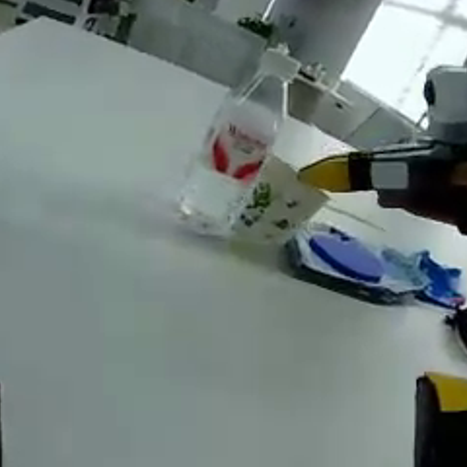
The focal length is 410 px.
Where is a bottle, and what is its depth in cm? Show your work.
Location: (246, 125)
Edges: (195, 229), (283, 53)
Size in the image = sqrt((283 - 195)^2 + (229 - 53)^2) = 197 px
True size: about 17.3 cm
Depth = focal length * true size / size in the image = 410 * 17.3 / 197 = 36.0 cm
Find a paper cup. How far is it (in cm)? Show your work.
Location: (281, 207)
Edges: (249, 194), (304, 225)
Size in the image = sqrt((304 - 249)^2 + (225 - 194)^2) = 63 px
True size: about 5.8 cm
Depth = focal length * true size / size in the image = 410 * 5.8 / 63 = 37.7 cm
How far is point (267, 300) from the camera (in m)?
0.332
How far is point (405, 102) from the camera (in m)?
3.611
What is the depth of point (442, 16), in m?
3.306
